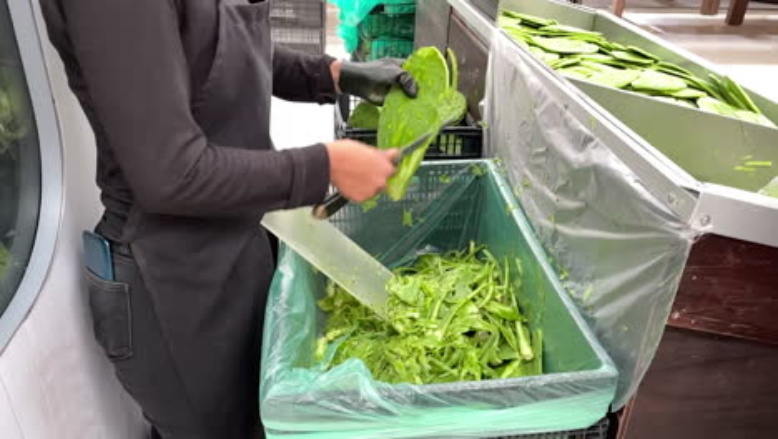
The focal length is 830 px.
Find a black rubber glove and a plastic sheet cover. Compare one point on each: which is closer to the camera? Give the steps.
Black rubber glove: pixel (376, 80), depth: about 163.4 cm
Plastic sheet cover: pixel (585, 213), depth: about 142.2 cm
Compare the depths: 142.2 < 163.4
Answer: plastic sheet cover
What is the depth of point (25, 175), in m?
1.512
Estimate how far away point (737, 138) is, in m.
1.403
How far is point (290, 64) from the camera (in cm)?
165.3
